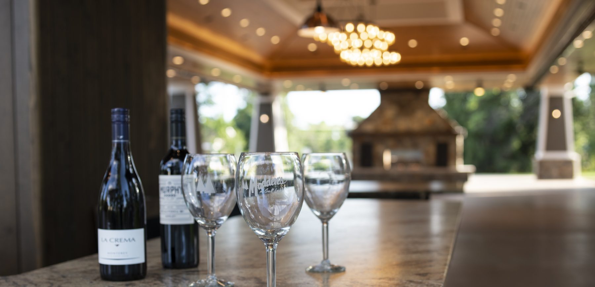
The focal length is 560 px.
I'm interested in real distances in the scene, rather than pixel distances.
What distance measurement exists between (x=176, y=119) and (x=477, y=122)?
2423 cm

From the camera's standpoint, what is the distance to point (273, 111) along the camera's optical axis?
15.6 meters

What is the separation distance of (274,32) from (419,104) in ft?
15.8

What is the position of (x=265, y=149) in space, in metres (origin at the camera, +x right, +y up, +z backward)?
(-0.86, -0.16, -15.23)

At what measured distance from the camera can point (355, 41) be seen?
727cm

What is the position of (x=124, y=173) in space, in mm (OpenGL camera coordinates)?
(-318, -55, -1034)

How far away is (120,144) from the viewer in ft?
3.35

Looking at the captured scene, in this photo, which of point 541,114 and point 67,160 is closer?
point 67,160

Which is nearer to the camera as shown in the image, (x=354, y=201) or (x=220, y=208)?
(x=220, y=208)

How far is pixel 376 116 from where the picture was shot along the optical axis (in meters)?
14.6

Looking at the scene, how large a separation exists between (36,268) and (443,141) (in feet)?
41.8

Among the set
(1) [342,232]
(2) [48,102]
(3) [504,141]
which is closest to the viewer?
(1) [342,232]

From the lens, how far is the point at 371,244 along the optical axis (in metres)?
1.37

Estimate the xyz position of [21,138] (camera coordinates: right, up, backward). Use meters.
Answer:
(-1.20, 0.02, -2.44)

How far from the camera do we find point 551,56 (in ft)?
30.6

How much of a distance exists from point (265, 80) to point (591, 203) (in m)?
8.11

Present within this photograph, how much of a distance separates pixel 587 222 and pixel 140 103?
4427 mm

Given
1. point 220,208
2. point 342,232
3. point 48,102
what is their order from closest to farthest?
1. point 220,208
2. point 342,232
3. point 48,102

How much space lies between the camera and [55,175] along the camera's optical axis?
2.61 metres

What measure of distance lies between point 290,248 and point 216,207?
1.44 ft

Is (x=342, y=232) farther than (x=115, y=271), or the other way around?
(x=342, y=232)

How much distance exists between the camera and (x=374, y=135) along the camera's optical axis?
14.5 meters

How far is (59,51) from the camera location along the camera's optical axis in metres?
2.62
